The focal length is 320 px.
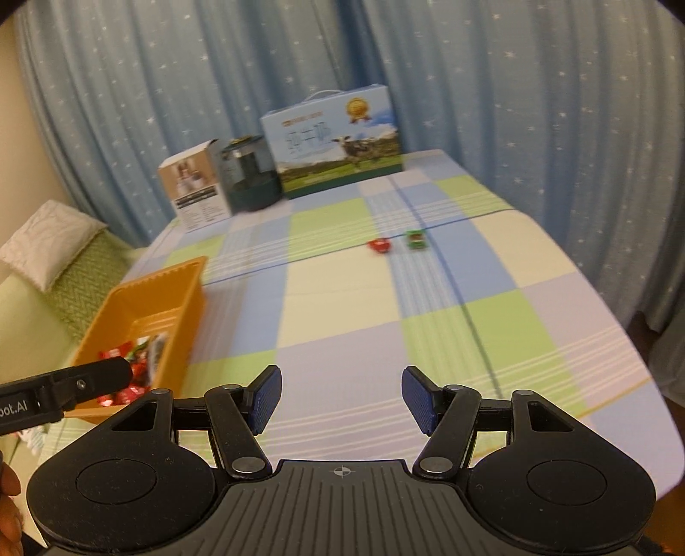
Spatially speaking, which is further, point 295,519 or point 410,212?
point 410,212

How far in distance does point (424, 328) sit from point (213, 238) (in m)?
0.507

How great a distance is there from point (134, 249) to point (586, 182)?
1837 mm

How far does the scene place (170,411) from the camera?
7.3 centimetres

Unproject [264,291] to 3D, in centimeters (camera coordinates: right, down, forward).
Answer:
(-11.2, -0.7, 46.0)

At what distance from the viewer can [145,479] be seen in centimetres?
4.6

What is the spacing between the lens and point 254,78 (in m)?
0.769

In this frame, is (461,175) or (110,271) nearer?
(461,175)

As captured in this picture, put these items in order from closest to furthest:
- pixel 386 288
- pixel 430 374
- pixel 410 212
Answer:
pixel 430 374 → pixel 386 288 → pixel 410 212

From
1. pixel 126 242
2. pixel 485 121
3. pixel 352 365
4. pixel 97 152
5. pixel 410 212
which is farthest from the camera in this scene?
pixel 126 242

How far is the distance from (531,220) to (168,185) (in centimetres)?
75.2

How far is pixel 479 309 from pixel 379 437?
0.180 metres

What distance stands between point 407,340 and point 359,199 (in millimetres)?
369

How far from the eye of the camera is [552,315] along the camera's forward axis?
0.296 m

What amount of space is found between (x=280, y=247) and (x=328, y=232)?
0.086 meters

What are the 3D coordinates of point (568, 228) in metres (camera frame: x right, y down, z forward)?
(0.798, -0.238, 0.902)

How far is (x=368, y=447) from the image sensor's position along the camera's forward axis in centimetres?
25.2

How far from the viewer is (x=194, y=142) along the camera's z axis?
0.950 m

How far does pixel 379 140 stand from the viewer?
633 mm

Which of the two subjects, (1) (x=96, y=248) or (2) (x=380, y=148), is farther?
(1) (x=96, y=248)

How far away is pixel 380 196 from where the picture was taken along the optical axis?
602 millimetres

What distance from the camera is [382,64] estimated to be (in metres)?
0.658

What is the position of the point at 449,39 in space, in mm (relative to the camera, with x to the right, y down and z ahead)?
(273, -649, 583)
